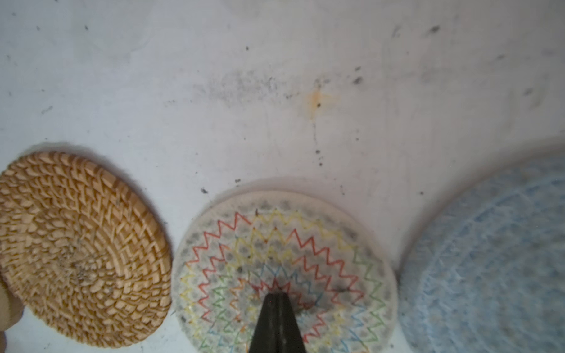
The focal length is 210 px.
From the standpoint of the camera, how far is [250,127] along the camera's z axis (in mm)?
87

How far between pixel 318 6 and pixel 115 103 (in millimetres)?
91

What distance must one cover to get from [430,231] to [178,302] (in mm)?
122

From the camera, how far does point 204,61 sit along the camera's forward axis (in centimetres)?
8.4

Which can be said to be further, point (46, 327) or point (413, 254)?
point (46, 327)

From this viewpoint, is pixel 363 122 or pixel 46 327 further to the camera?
pixel 46 327

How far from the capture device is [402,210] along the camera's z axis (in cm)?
8.6

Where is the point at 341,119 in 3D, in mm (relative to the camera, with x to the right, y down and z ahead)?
(23, -20, 83)

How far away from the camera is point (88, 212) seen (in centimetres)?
9.8

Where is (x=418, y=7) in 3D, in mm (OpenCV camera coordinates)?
(45, -52, 73)

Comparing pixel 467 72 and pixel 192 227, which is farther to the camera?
pixel 192 227

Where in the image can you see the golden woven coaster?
(77, 249)

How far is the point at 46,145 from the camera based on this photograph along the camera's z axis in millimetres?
99

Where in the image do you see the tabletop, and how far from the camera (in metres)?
(274,85), 0.083 metres

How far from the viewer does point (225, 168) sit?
0.295 feet

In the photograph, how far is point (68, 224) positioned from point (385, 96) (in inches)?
6.14

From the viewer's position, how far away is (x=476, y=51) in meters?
0.074

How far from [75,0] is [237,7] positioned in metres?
0.067

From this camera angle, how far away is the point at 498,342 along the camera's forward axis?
0.090 metres
